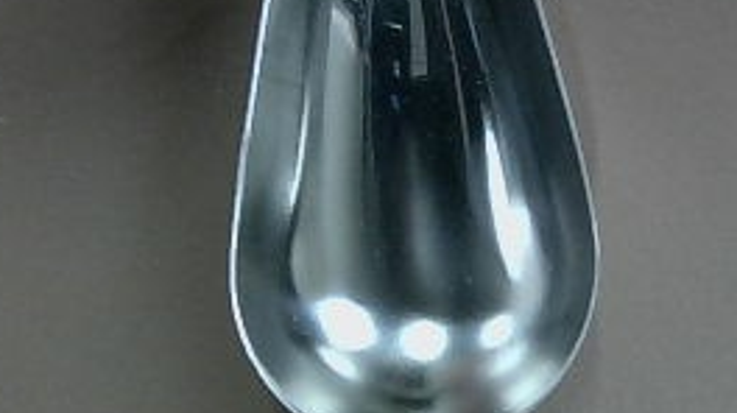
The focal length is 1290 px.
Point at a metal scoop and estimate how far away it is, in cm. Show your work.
Location: (411, 283)
Edge pixels: (255, 362), (568, 362)
Span in the image = 568 - 255 = 313 px
Actual span ≈ 8.1 cm
Distance = focal length * actual span / span in the image = 1290 * 8.1 / 313 = 33.4 cm
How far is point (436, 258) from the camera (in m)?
0.344
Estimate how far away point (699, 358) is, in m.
0.378
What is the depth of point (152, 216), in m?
0.380
